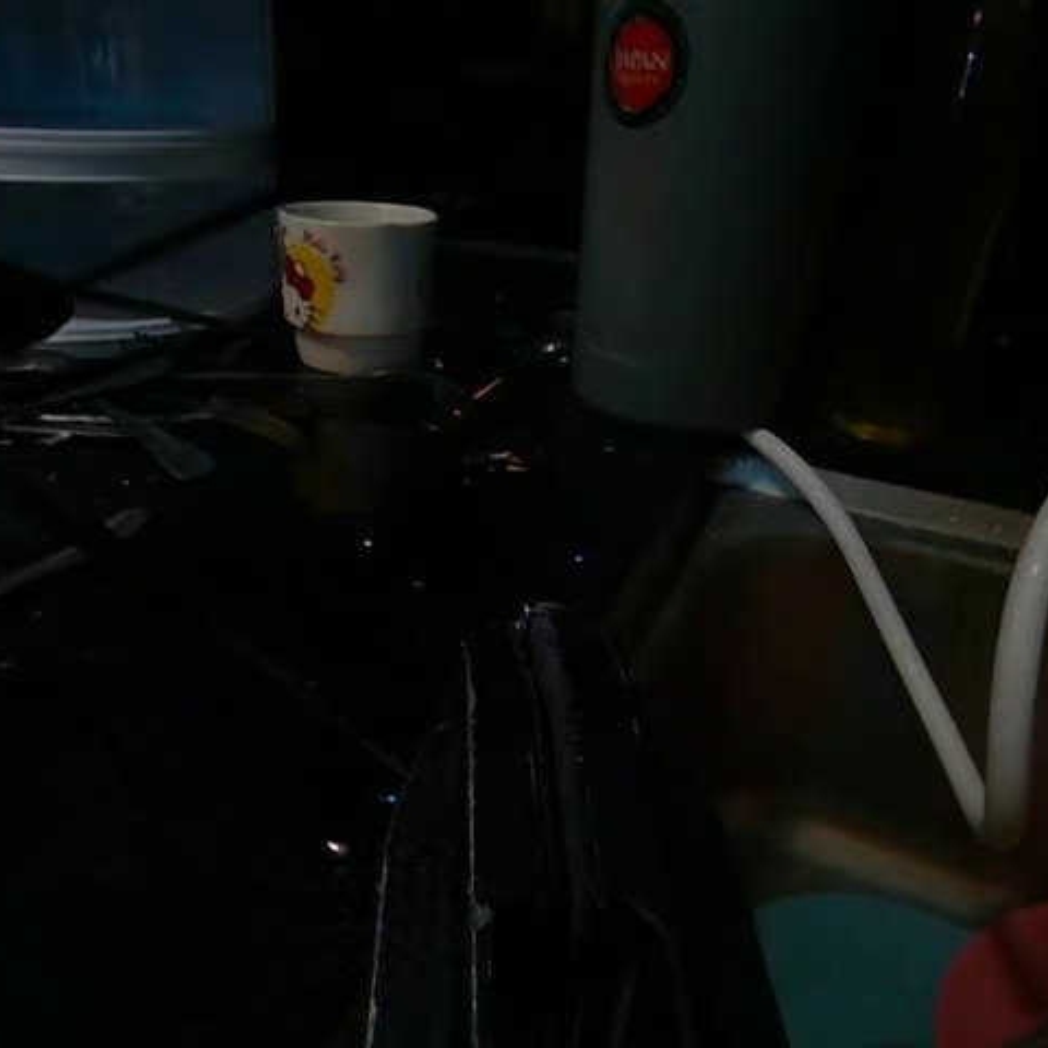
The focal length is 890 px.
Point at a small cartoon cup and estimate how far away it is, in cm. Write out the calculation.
Location: (356, 260)
Opposite edges: (282, 287), (429, 287)
Span in pixels = 429 - 282 = 147 px
Real span ≈ 8.0 cm
Distance from the camera = focal length * real span / span in pixels = 890 * 8.0 / 147 = 48.4 cm
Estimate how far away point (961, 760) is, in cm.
34.5
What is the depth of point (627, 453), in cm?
41.9
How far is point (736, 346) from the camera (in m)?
0.417
